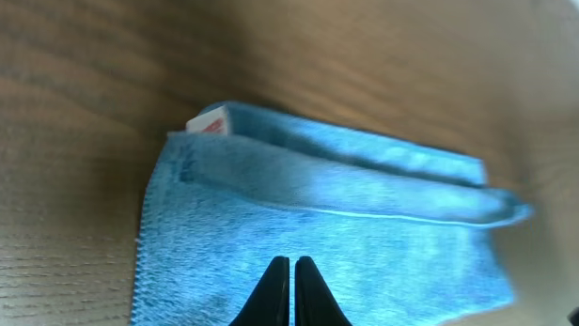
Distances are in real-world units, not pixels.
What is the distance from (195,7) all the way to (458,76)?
0.26 m

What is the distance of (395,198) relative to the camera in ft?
0.74

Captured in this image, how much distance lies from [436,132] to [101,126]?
259 millimetres

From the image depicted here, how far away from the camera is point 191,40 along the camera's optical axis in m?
0.15

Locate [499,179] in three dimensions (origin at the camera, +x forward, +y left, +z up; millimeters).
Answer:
(345, -240, -19)

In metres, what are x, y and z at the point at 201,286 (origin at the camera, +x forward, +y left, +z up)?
(0.148, 0.043, -0.060)

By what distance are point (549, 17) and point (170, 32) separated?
56.2 centimetres

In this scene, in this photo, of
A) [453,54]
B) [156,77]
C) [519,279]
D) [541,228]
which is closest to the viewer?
[156,77]

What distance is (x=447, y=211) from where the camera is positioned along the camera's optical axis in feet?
0.87

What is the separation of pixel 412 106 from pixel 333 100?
0.09 metres

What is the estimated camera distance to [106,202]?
0.13m

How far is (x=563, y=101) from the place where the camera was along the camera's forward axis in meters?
0.47

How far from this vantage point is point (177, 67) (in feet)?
0.49

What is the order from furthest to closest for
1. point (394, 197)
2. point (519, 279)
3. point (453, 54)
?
point (519, 279) → point (453, 54) → point (394, 197)

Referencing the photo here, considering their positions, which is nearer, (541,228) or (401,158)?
(401,158)

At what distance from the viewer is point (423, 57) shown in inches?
10.57

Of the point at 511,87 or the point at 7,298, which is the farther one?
the point at 511,87

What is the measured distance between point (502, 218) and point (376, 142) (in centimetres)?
19.9

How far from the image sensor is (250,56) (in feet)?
0.57

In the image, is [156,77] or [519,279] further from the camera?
[519,279]

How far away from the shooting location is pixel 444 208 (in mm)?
263

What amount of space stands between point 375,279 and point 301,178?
0.320 feet

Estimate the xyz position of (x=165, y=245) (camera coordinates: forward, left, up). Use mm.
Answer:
(141, 57, -38)
